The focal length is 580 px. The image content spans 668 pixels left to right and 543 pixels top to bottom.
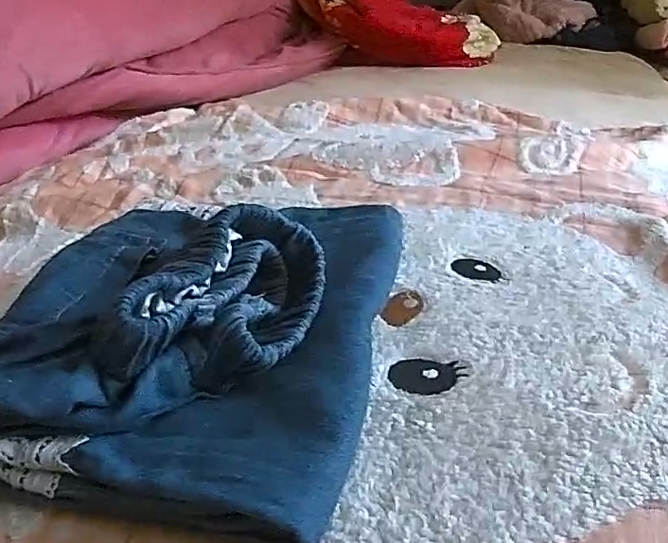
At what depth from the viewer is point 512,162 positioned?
0.50 metres

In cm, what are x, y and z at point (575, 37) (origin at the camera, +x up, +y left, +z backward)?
(71.5, -68.4, -149.5)

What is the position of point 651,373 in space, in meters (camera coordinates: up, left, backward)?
(-0.041, -0.149, -0.241)

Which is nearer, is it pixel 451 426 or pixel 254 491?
pixel 254 491

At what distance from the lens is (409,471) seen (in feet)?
0.68

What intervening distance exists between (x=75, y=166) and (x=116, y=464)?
0.49 meters

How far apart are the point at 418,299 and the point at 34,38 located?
1.818 ft

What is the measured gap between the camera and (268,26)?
1.13 m

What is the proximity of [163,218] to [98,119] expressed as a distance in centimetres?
54.6

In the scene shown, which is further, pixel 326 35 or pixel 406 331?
pixel 326 35

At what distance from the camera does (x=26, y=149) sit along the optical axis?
695 mm

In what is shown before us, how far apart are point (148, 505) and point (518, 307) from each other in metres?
0.21

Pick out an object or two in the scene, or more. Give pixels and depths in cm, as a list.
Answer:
- pink duvet (28, 67): 58.1 cm

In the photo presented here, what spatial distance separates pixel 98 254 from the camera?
0.28 meters

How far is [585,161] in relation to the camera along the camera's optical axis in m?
0.51

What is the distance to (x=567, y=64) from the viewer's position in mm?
1187

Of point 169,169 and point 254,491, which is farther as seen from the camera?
point 169,169

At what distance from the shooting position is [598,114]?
74.4cm
